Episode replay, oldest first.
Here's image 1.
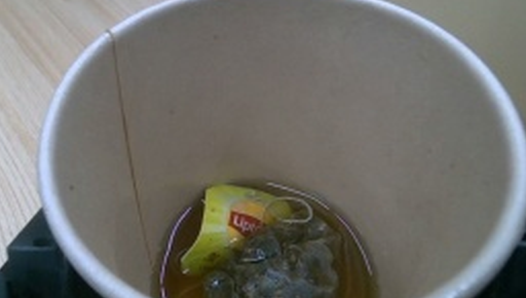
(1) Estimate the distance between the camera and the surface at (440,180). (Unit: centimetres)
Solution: 8.7 centimetres
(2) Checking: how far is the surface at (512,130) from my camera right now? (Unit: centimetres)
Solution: 7.0 centimetres
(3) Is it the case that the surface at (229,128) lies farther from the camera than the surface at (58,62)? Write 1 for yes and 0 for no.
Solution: 0
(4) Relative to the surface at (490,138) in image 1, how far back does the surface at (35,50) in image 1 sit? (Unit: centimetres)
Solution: 15.7 centimetres
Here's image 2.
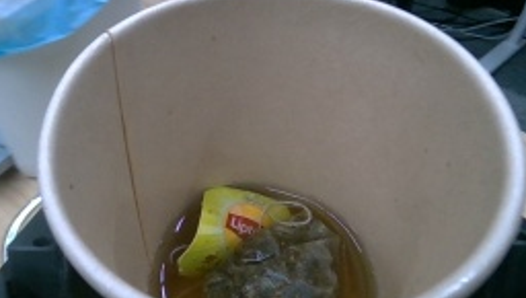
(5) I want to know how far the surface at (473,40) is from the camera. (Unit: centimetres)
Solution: 193.3 centimetres
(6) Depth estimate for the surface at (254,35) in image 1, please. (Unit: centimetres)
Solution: 9.9 centimetres
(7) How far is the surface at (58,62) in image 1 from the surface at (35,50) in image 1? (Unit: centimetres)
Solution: 1.9 centimetres
